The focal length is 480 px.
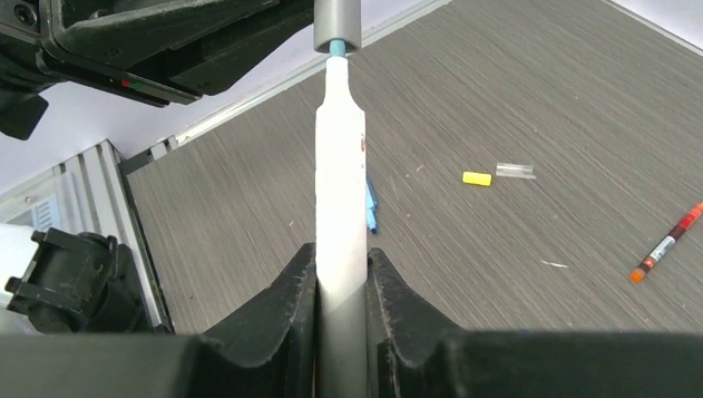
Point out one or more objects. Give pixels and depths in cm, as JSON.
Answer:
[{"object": "table", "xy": [574, 71], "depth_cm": 61.5}, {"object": "yellow cap", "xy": [476, 177], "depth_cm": 54.7}, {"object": "dark red pen", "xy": [670, 243], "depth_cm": 45.9}]

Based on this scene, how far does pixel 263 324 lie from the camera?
0.09 m

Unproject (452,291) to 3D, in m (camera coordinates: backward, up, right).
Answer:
(-0.485, -0.093, 0.102)

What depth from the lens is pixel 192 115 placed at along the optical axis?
2.507 feet

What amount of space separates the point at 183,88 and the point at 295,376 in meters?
0.13

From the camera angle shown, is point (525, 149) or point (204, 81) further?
point (525, 149)

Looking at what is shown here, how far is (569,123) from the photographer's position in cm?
57.1

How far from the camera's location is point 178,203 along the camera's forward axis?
0.63 metres

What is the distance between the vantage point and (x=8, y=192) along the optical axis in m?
0.71

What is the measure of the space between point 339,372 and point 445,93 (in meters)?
0.58

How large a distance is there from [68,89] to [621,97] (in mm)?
716

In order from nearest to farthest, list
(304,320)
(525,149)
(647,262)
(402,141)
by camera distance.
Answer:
1. (304,320)
2. (647,262)
3. (525,149)
4. (402,141)

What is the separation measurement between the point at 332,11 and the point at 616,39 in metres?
0.64

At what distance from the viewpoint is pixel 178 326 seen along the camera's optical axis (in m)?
0.53

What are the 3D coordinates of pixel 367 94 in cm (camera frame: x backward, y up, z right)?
(-66.9, 14.5, 2.2)

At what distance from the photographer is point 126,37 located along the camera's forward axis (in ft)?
0.44

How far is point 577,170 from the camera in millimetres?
533

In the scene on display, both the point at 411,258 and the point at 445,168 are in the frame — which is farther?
the point at 445,168
